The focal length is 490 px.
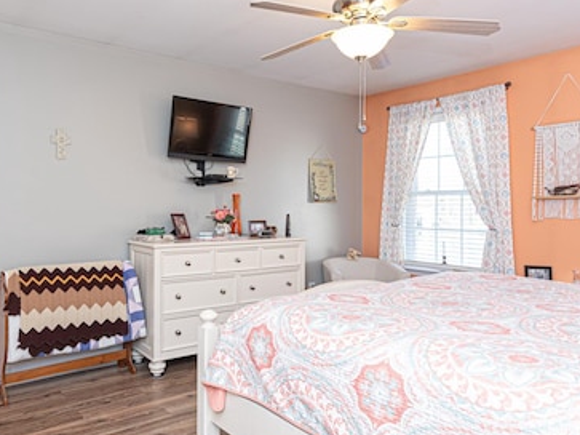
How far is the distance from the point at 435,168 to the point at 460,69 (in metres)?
0.95

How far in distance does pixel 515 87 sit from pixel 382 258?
1994mm

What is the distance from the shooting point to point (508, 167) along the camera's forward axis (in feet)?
14.3

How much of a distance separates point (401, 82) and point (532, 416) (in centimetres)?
410

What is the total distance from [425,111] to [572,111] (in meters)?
1.25

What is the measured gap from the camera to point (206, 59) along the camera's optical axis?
406 centimetres

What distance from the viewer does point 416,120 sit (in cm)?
497

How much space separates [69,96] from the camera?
11.2 feet

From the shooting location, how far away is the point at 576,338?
1.72 m

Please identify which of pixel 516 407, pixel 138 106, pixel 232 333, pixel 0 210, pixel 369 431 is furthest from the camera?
pixel 138 106

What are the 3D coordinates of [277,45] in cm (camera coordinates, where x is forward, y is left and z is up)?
(374, 11, 132)

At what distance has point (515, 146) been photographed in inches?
170

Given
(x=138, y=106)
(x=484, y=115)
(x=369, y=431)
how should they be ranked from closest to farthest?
(x=369, y=431), (x=138, y=106), (x=484, y=115)

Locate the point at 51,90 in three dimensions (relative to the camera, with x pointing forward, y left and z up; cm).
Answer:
(334, 172, 92)

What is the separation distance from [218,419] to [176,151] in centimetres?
226

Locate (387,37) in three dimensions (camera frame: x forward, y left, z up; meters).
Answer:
(2.37, -0.45, 0.85)

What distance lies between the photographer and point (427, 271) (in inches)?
196

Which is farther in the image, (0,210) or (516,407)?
(0,210)

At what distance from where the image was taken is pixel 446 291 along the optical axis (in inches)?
100

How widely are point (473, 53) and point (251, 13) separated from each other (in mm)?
1921

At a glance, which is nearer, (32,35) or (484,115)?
(32,35)

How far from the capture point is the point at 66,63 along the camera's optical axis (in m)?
3.40

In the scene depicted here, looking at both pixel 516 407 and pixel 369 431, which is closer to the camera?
pixel 516 407
